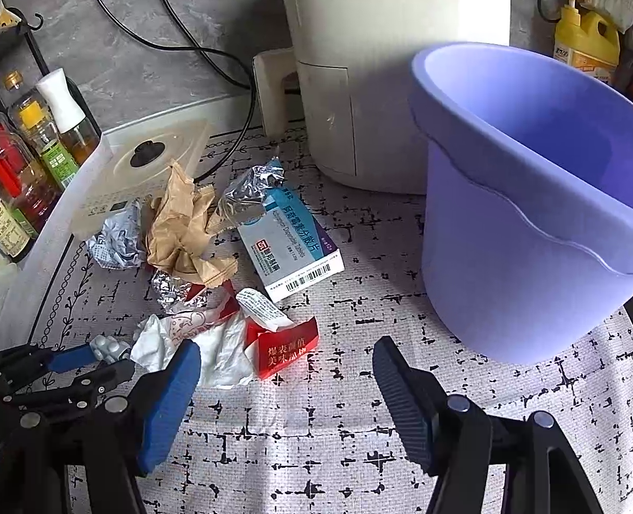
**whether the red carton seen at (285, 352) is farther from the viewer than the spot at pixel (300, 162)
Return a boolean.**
false

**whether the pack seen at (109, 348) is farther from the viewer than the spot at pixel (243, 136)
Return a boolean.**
false

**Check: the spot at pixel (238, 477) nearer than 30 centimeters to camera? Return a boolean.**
true

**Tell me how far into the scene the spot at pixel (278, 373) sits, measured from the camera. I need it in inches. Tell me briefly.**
From where the picture was taken, the spot at pixel (278, 373) is about 8.5 inches away.

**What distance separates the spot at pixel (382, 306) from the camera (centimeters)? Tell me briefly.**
Along the camera's viewing axis, the spot at pixel (382, 306) is 24.1 centimeters out.

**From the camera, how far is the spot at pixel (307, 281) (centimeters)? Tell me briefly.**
The camera sees the spot at pixel (307, 281) at a depth of 24.7 centimeters.

